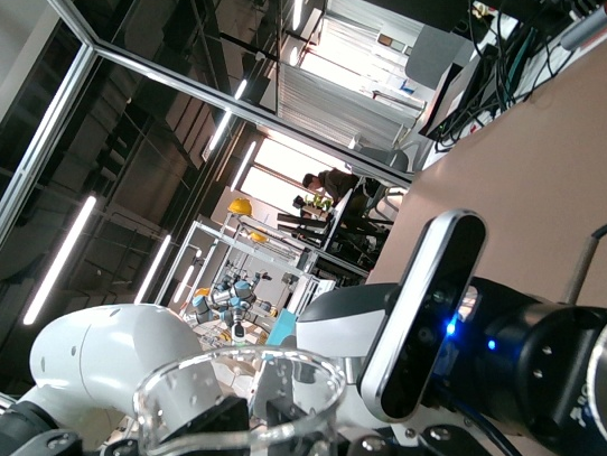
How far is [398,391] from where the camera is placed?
0.607ft

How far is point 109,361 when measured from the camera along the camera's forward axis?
37.9 centimetres

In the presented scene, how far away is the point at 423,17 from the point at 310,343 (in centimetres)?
102.1

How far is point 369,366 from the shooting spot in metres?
0.197

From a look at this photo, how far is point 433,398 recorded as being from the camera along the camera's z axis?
0.214m

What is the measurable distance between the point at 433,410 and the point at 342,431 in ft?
0.426

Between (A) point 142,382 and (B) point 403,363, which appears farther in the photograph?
(B) point 403,363

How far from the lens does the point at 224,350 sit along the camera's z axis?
0.148 metres

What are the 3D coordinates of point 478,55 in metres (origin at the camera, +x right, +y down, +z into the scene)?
(0.439, -0.432, 1.112)

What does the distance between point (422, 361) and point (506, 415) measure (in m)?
0.044

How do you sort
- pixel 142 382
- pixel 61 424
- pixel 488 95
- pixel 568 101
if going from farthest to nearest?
pixel 488 95 → pixel 568 101 → pixel 61 424 → pixel 142 382

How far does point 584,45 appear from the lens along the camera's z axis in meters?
0.695

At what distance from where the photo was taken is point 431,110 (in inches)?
54.15

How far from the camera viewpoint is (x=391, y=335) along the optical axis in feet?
0.621

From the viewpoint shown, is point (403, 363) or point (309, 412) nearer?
point (309, 412)

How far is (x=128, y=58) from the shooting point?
1404 mm

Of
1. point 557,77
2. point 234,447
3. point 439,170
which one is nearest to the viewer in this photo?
point 234,447

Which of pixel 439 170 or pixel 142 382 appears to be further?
pixel 439 170

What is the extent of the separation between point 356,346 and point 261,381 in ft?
0.379

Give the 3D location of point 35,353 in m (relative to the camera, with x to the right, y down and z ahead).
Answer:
(-0.272, 0.127, 0.423)

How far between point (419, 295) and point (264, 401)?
0.081 metres

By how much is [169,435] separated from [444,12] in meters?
1.119

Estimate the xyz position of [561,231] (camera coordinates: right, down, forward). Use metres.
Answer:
(0.295, 0.004, 0.502)
